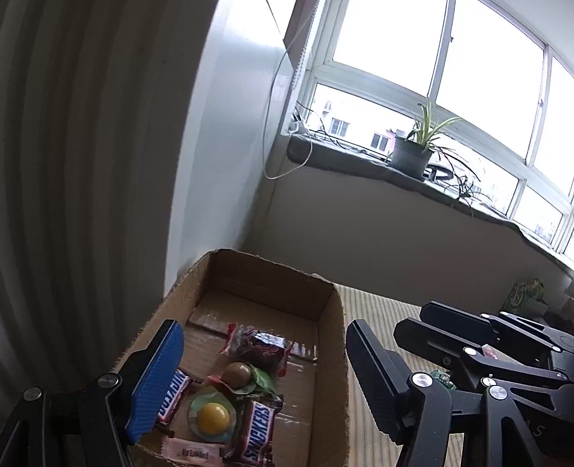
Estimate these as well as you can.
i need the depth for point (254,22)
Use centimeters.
24.5 cm
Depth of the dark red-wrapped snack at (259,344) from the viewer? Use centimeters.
25.4 cm
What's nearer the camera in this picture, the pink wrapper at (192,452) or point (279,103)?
the pink wrapper at (192,452)
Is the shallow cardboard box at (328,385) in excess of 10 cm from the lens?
yes
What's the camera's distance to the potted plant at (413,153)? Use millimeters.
832 mm
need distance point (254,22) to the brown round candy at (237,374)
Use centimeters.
35.5 cm
